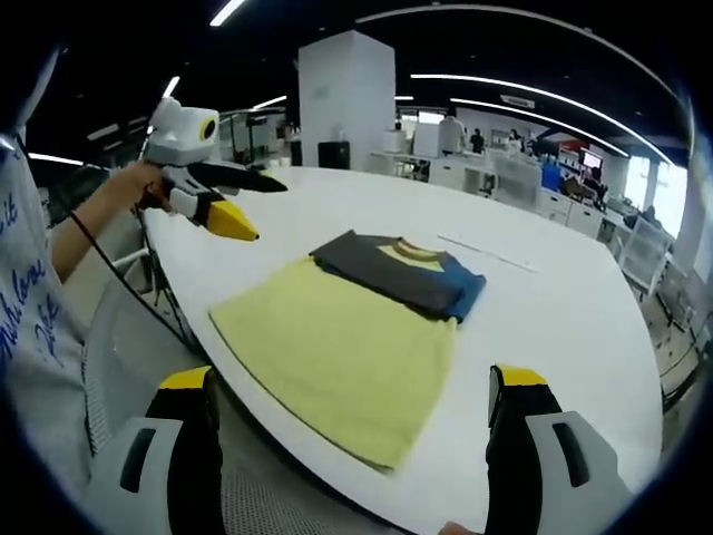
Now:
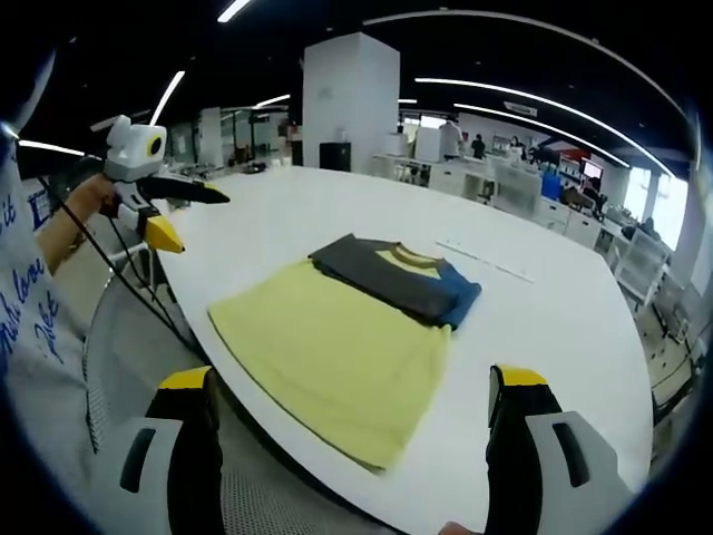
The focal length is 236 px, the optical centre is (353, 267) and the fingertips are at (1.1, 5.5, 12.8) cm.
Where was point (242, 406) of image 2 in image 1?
[243, 405]
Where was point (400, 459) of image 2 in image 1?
[408, 457]
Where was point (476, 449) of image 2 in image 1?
[479, 447]
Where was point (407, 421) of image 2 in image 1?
[414, 418]
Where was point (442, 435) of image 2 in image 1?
[450, 431]
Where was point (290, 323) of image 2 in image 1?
[292, 321]
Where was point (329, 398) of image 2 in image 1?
[332, 396]
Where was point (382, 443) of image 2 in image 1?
[389, 441]
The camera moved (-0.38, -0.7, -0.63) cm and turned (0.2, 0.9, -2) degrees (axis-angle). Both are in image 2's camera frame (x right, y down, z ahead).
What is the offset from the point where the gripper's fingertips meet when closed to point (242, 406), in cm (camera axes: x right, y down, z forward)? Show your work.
In image 1: (243, 405)
Lens distortion: too large to triangulate
Estimated depth ≈ 23.0 cm
Right of the camera ≈ -13.7 cm
Down from the camera ≈ 17.1 cm
From the fingertips = (right, down, depth) - fingertips = (-13.7, 17.1, 23.0) - (1.1, 5.5, 12.8) = (-14.8, 11.6, 10.2) cm
Between the fingers? no
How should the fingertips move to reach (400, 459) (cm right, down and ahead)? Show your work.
In image 1: (408, 457)
Lens distortion: too large to triangulate
Estimated depth ≈ 18.3 cm
Right of the camera ≈ 4.9 cm
Down from the camera ≈ 20.1 cm
From the fingertips = (right, down, depth) - fingertips = (4.9, 20.1, 18.3) - (1.1, 5.5, 12.8) = (3.8, 14.6, 5.5) cm
Between the fingers? no
